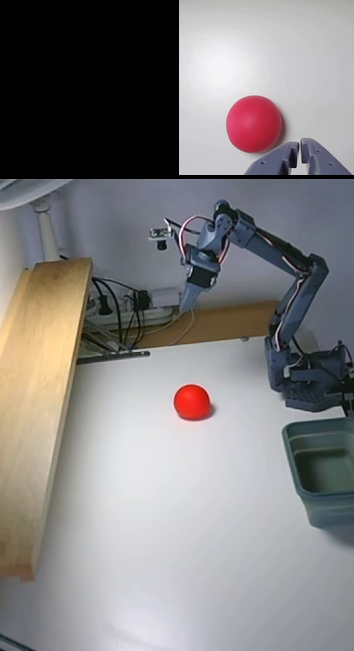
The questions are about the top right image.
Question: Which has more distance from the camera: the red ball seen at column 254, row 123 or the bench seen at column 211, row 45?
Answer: the bench

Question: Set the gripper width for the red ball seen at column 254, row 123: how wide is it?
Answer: about 2.2 inches

